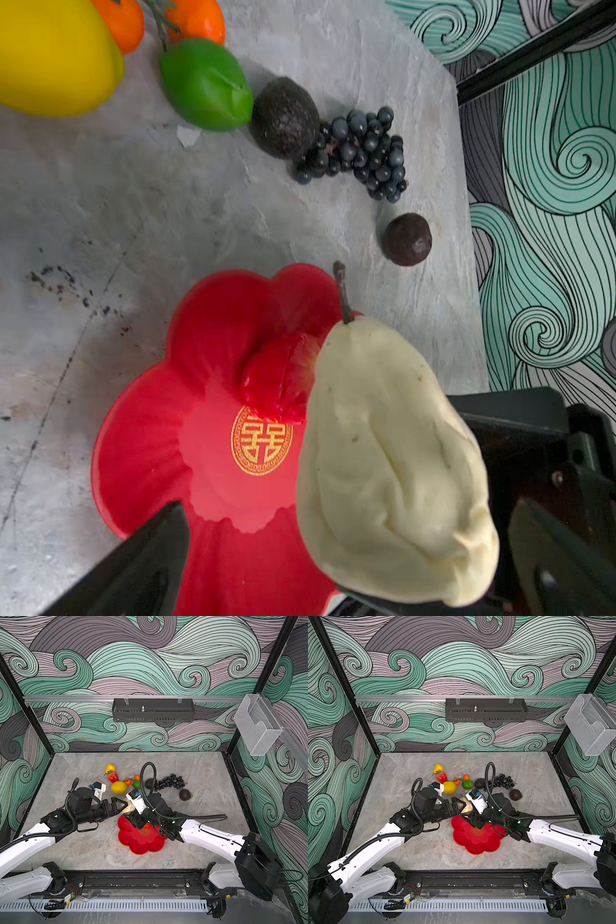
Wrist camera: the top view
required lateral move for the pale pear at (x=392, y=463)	Right
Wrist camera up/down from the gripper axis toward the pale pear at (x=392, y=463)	Up
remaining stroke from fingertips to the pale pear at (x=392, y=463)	0.2 inches
